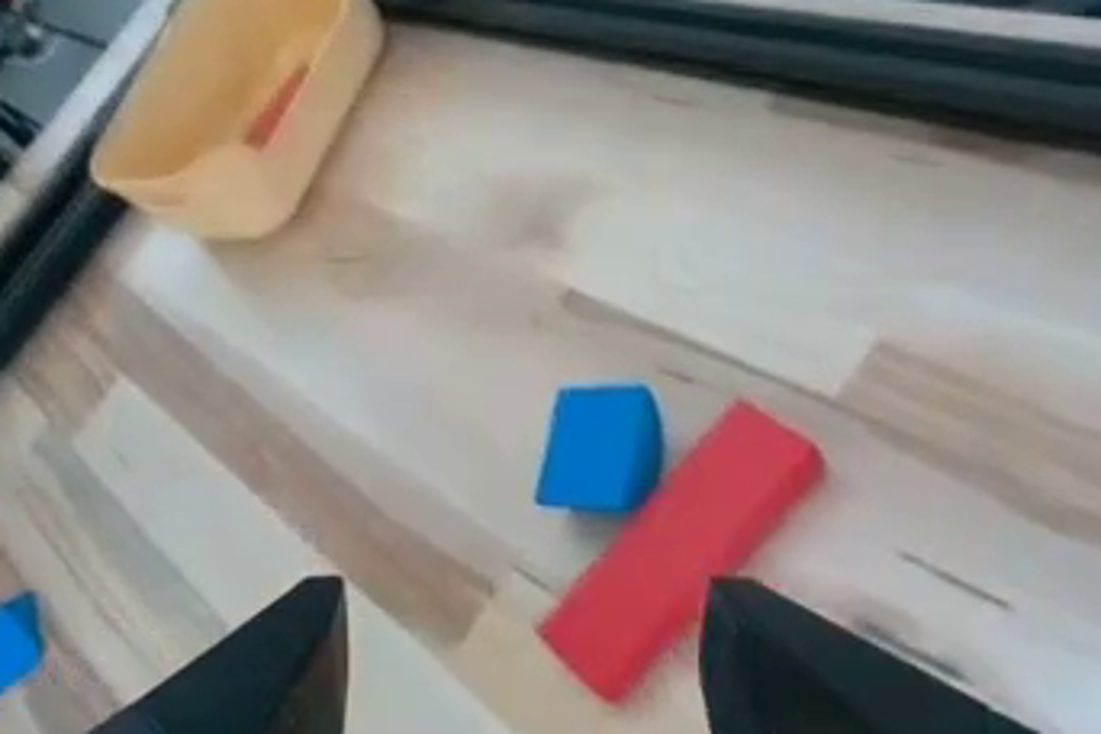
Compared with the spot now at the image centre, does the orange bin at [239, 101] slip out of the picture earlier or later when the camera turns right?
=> Earlier.
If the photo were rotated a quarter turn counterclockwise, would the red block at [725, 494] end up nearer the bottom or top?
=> Top.
